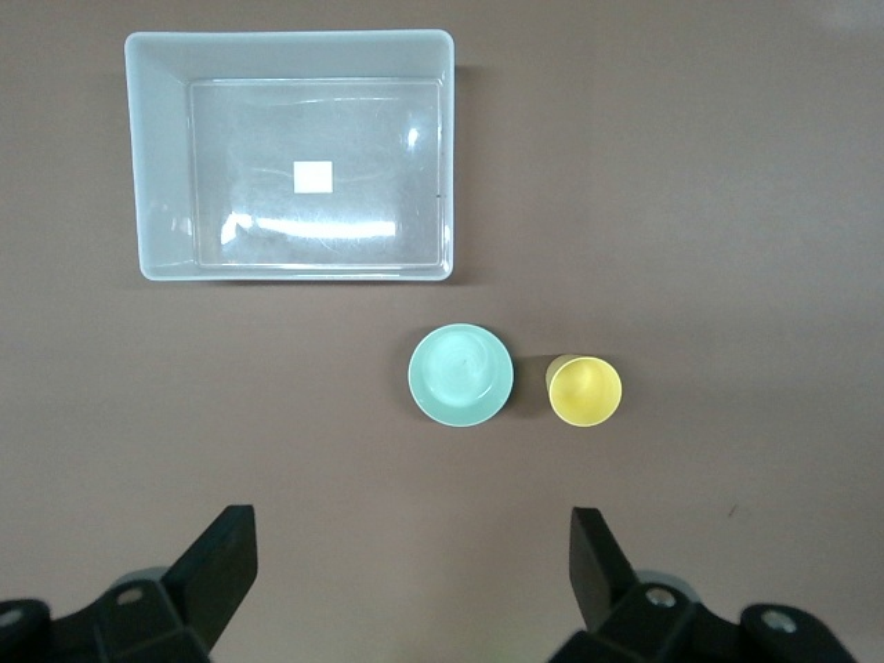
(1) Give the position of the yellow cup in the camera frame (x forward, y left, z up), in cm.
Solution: (61.8, -16.0, -5.8)
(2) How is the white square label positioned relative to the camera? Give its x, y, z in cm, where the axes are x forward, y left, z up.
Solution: (62.2, 15.7, 19.1)
